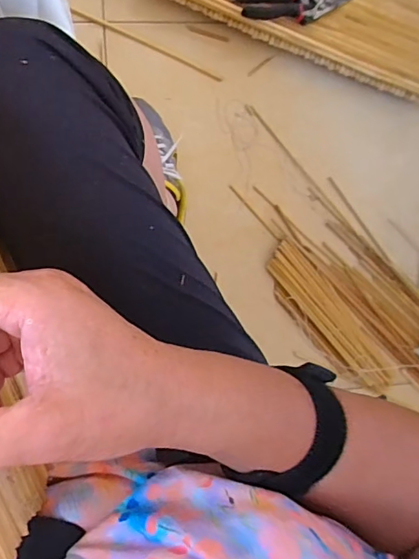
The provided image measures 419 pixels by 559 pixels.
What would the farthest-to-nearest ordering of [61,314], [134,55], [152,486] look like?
1. [134,55]
2. [152,486]
3. [61,314]

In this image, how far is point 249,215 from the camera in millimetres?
775

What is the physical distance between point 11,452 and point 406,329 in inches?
31.38

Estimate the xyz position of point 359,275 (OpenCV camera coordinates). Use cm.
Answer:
(23.4, -0.9, 83.6)

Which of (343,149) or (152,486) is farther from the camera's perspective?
(343,149)

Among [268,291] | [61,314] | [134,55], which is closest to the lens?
[61,314]

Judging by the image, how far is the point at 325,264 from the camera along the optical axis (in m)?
0.815

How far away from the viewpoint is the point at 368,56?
2.486ft

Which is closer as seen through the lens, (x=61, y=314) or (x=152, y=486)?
(x=61, y=314)

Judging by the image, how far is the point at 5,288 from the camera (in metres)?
0.177

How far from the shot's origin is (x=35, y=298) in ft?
0.589

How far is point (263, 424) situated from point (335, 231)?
2.063 ft

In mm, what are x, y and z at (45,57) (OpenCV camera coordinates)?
(-97, -132, 268)

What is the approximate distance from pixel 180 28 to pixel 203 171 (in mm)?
220

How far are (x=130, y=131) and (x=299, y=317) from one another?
0.542 m

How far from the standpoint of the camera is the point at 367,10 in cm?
75.9

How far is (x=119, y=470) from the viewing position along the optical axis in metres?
0.289

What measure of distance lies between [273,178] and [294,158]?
0.148 feet

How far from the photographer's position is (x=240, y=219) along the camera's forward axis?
2.542 feet

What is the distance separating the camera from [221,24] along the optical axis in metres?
0.738

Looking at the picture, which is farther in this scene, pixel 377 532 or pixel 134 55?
pixel 134 55

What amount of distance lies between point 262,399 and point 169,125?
0.588 m

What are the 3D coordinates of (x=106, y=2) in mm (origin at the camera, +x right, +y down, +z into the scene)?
(-158, -422, 698)
